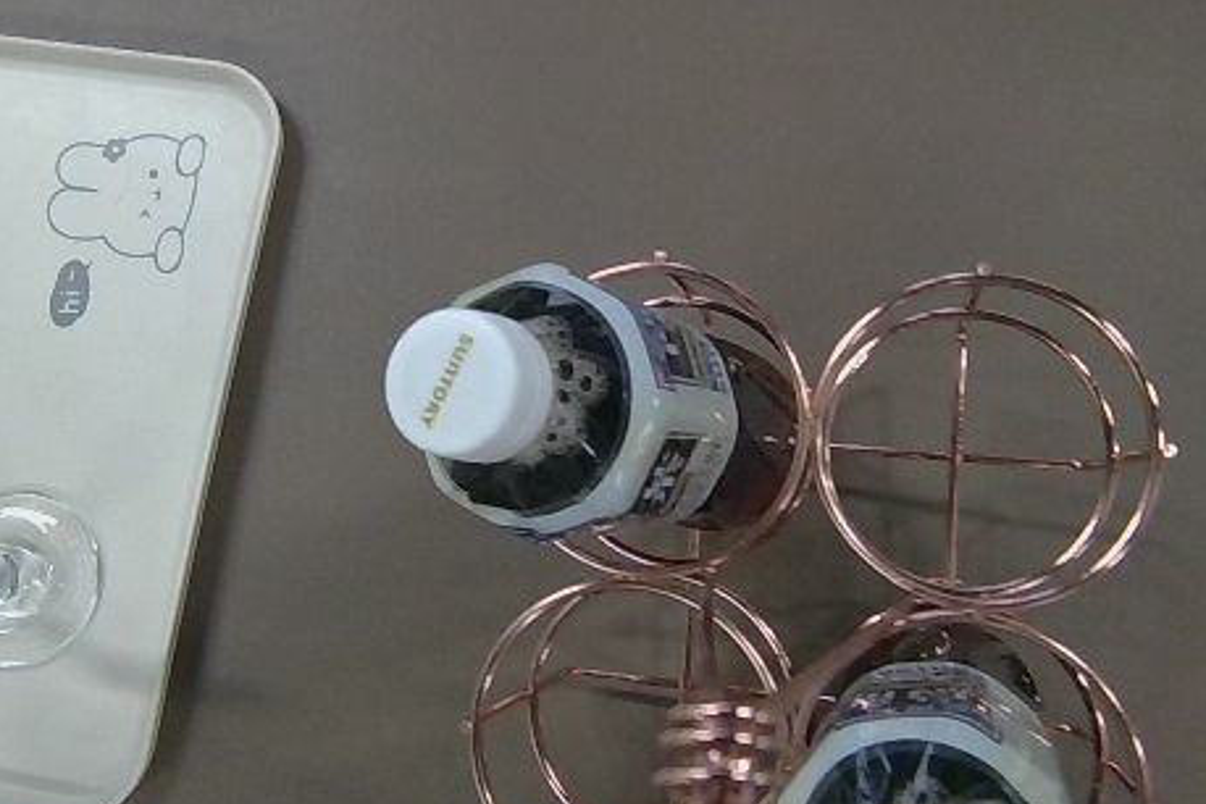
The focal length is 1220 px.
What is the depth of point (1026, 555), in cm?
45.1
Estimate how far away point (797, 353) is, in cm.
47.2
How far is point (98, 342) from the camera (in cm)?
49.8
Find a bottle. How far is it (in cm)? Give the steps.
Position in the image: (566, 405)
Opposite edges: (535, 535), (636, 306)
Apparent span = √((636 − 535)² + (535 − 306)²) = 250 px
Real span ≈ 6.5 cm
Depth = focal length × real span ÷ apparent span = 1220 × 6.5 ÷ 250 = 31.7 cm
